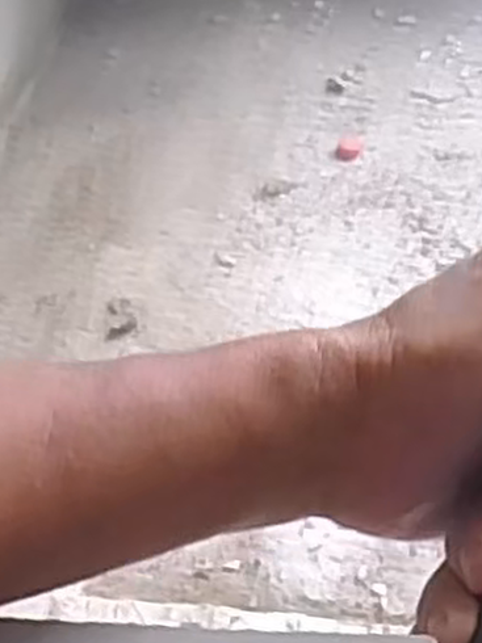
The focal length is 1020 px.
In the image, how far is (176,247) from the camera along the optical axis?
3.995 feet

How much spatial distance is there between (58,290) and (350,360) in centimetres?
92.5

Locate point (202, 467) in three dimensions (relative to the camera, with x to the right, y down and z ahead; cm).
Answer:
(-1.0, 3.7, 25.7)

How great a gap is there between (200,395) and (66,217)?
1.029m

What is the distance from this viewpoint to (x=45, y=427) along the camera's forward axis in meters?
0.240

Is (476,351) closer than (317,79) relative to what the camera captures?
Yes

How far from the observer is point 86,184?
1.299 meters

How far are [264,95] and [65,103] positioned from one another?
26.7cm

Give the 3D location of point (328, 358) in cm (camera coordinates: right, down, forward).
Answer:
(2.3, 1.0, 27.3)

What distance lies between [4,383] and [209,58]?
127.8 cm

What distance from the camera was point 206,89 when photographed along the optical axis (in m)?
1.418

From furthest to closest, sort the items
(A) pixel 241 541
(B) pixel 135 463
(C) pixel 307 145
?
(C) pixel 307 145 → (A) pixel 241 541 → (B) pixel 135 463

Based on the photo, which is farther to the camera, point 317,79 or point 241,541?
point 317,79

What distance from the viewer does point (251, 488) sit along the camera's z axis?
0.267 meters

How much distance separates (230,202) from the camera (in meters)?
1.276

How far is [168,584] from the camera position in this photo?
0.928m

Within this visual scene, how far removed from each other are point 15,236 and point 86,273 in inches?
4.32

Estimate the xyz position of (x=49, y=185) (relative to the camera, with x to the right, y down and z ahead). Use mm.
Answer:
(-238, -166, 1289)

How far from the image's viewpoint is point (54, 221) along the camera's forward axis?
49.30 inches

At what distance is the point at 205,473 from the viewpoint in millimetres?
258

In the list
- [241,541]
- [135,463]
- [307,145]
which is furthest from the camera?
[307,145]

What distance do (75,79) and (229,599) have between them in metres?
0.794
